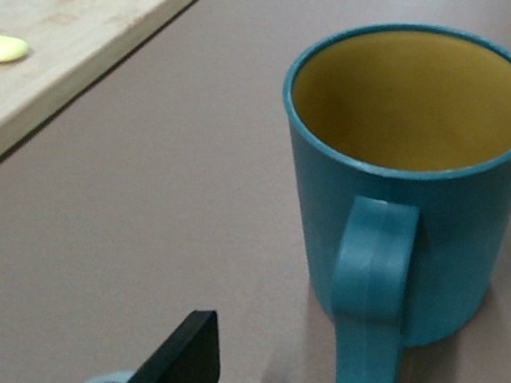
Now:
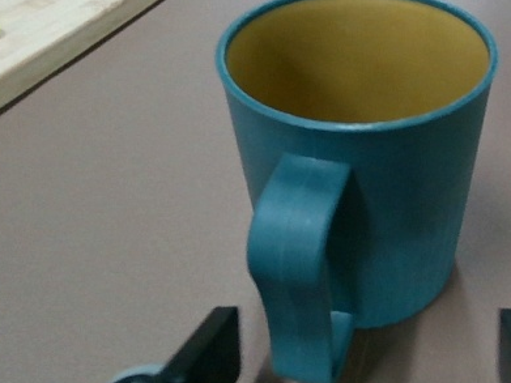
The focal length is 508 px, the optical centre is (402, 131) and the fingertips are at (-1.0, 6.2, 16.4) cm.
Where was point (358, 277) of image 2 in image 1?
[411, 302]
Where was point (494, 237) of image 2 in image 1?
out of view
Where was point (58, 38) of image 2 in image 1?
[86, 56]
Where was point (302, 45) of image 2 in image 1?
[351, 79]
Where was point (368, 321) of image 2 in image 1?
[414, 340]
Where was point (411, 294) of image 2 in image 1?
[453, 314]
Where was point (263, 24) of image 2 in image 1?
[319, 62]
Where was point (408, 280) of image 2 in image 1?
[453, 302]
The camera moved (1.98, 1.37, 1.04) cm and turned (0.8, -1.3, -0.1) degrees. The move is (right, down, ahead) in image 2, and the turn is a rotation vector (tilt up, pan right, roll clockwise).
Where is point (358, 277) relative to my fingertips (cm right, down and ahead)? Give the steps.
Match in image 1: (411, 302)
Lens distortion: small
Corrected for the turn = (411, 302) rotated by (-0.8, 1.3, 0.1) degrees = (422, 310)
Disparity in x = 422 − 358 = 64 px
Pixels from centre = 422 − 402 = 20 px
Depth = (focal length × move right − pixels from centre × move ahead) / disparity = (508 × 1.98 − 20 × 1.04) / 64 = (1005.84 − 20.8) / 64 = 985.04 / 64 = 15.4 cm
Right of the camera = (x − centre x) × depth / focal length = (358 − 402) × 15.4 / 508 = -1.3 cm
Down from the camera = (y − centre y) × depth / focal length = (277 − 131) × 15.4 / 508 = 4.4 cm
From the fingertips = (right, down, depth) − fingertips = (-1.3, 4.4, 15.4) − (-1.0, 6.2, 16.4) = (-0.3, -1.8, -1.0) cm
If I closed now, would that point be between the fingertips? no
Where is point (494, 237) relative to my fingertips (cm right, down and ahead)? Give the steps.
Match in image 1: out of view, so can't triangulate
Depth ≈ 21.1 cm
Right of the camera = (x − centre x) × depth / focal length = (494 − 402) × 21.1 / 508 = 3.8 cm
Down from the camera = (y − centre y) × depth / focal length = (237 − 131) × 21.1 / 508 = 4.4 cm
From the fingertips = (right, down, depth) − fingertips = (3.8, 4.4, 21.1) − (-1.0, 6.2, 16.4) = (4.8, -1.8, 4.7) cm
If I closed now, would that point be between the fingertips? no
